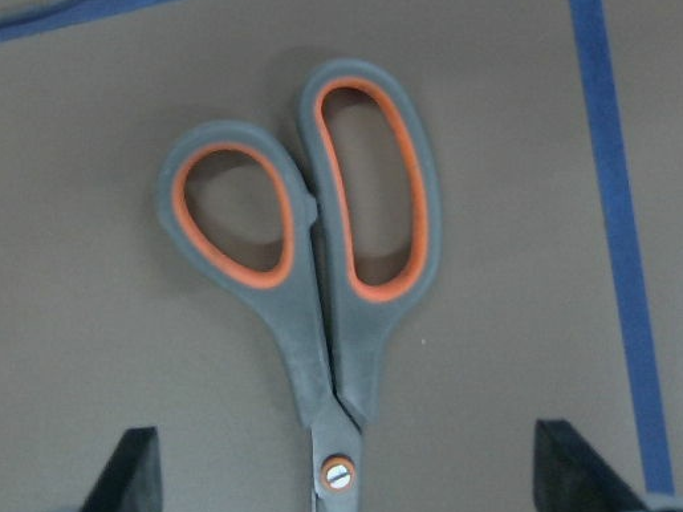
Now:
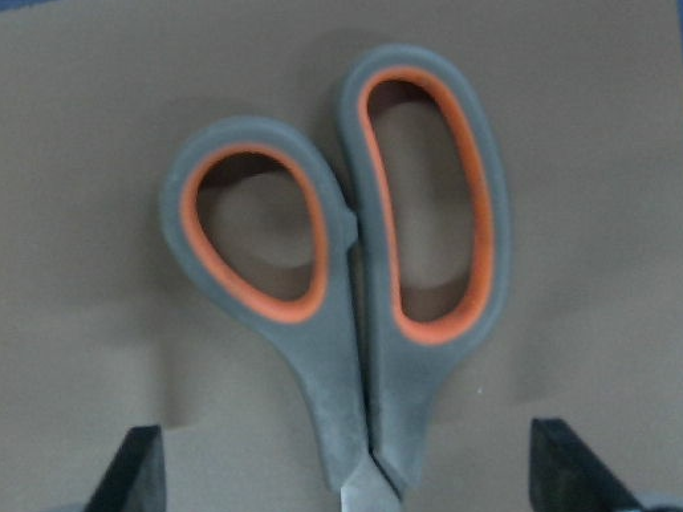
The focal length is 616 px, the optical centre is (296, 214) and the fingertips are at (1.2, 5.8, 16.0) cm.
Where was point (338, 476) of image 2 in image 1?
[308, 414]
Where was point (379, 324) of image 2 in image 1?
[338, 287]
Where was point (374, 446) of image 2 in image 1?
[337, 388]
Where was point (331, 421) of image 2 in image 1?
[301, 368]
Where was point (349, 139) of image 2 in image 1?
[308, 137]
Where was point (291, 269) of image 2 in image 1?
[264, 245]
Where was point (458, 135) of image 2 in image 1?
[396, 132]
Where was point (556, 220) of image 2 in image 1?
[478, 199]
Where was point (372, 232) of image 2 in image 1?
[329, 212]
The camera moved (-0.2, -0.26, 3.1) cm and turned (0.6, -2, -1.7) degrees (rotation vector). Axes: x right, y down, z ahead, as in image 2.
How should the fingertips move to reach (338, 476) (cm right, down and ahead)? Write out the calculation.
Same point in image 1: (308, 414)
Lens distortion: small
Corrected for the turn = (308, 414) rotated by (-0.6, 2, 1.7) degrees = (324, 422)
Shift in y = 422 - 476 = -54 px
Pixels from centre = 422 - 214 = 208 px
Depth = (focal length * move down - pixels from centre * move ahead) / shift = (616 * (-0.26) - 208 * 3.1) / (-54) = (-160.16 - 644.8) / (-54) = -804.96 / (-54) = 14.9 cm
Right of the camera = (x - centre x) * depth / focal length = (338 - 296) * 14.9 / 616 = 1.0 cm
Down from the camera = (y - centre y) * depth / focal length = (476 - 214) * 14.9 / 616 = 6.3 cm
From the fingertips = (right, down, depth) - fingertips = (1.0, 6.3, 14.9) - (1.2, 5.8, 16.0) = (-0.2, 0.5, -1.1) cm
If I closed now, would that point be between the fingertips? yes
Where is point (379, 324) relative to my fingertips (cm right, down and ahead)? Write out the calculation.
Same point in image 1: (338, 287)
Lens distortion: small
Corrected for the turn = (338, 287) rotated by (-0.6, 2, 1.7) degrees = (357, 295)
Shift in y = 295 - 324 = -29 px
Pixels from centre = 295 - 214 = 81 px
Depth = (focal length * move down - pixels from centre * move ahead) / shift = (616 * (-0.26) - 81 * 3.1) / (-29) = (-160.16 - 251.1) / (-29) = -411.26 / (-29) = 14.2 cm
Right of the camera = (x - centre x) * depth / focal length = (379 - 296) * 14.2 / 616 = 1.9 cm
Down from the camera = (y - centre y) * depth / focal length = (324 - 214) * 14.2 / 616 = 2.5 cm
From the fingertips = (right, down, depth) - fingertips = (1.9, 2.5, 14.2) - (1.2, 5.8, 16.0) = (0.7, -3.3, -1.8) cm
If I closed now, would that point be between the fingertips? no
